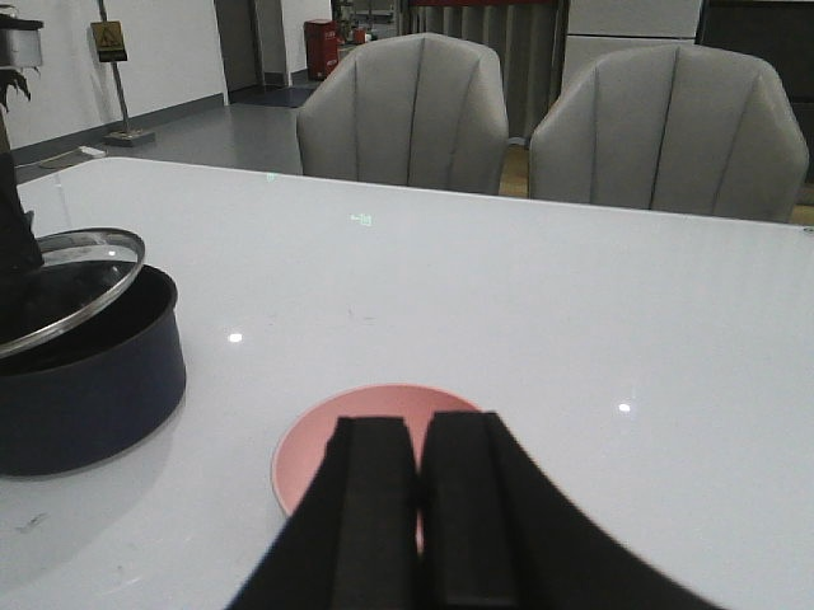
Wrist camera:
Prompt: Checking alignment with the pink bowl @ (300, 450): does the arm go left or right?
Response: Left

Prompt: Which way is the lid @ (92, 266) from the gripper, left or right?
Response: Left

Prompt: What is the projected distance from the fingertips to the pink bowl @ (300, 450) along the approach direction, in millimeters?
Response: 222 millimeters

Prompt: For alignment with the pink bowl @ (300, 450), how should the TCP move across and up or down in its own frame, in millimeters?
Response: Left by 67 millimeters and down by 152 millimeters

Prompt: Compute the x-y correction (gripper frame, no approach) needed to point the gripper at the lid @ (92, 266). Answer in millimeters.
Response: Left by 233 millimeters and down by 74 millimeters

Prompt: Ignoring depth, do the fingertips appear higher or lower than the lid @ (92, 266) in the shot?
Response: Lower

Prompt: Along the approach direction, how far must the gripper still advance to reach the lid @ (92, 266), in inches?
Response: 13.3 inches

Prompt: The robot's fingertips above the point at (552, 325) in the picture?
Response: No

